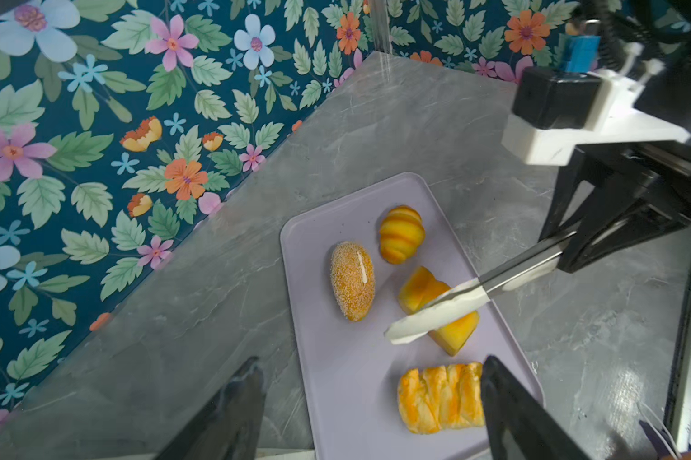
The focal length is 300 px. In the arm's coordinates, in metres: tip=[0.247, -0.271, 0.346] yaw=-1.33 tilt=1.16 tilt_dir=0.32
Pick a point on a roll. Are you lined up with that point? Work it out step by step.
Roll: at (441, 397)
Spot straight below the gripper: (424, 439)
Error right in the picture ≈ 0.024 m
Error up in the picture ≈ 0.031 m
Picture right, in the arm's axes = (cos(yaw), sin(yaw)) = (cos(-1.33), sin(-1.33)) = (0.238, -0.971)
Picture up, in the arm's axes = (-sin(yaw), cos(yaw)) = (0.971, 0.238)
Move = error right * picture right + error up * picture up = 0.024 * (0.238, -0.971) + 0.031 * (0.971, 0.238) = (0.036, -0.016) m
New position = tip + move = (0.247, -0.271) + (0.036, -0.016) = (0.283, -0.287) m
Length of the move = sqrt(0.036^2 + (-0.016)^2) = 0.039 m
Lined up (within 0.02 m)? 0.039 >= 0.02, so no
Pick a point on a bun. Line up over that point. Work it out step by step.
Bun: at (352, 280)
Spot straight below the gripper: (424, 439)
Error right in the picture ≈ -0.076 m
Error up in the picture ≈ 0.163 m
Picture right, in the arm's axes = (cos(yaw), sin(yaw)) = (cos(-1.33), sin(-1.33)) = (0.238, -0.971)
Picture up, in the arm's axes = (-sin(yaw), cos(yaw)) = (0.971, 0.238)
Move = error right * picture right + error up * picture up = -0.076 * (0.238, -0.971) + 0.163 * (0.971, 0.238) = (0.140, 0.113) m
New position = tip + move = (0.247, -0.271) + (0.140, 0.113) = (0.387, -0.158) m
Length of the move = sqrt(0.140^2 + 0.113^2) = 0.180 m
Lined up already (within 0.02 m)? 0.180 >= 0.02, so no
